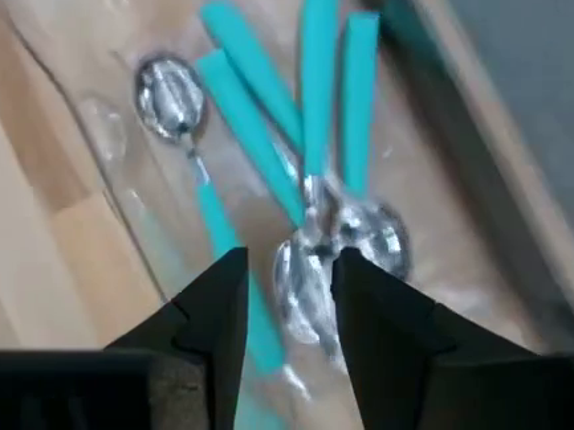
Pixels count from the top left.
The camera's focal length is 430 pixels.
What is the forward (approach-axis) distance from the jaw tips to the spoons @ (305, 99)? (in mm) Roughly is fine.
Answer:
136 mm
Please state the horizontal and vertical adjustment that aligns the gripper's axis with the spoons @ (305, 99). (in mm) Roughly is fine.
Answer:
Right 18 mm, then up 23 mm
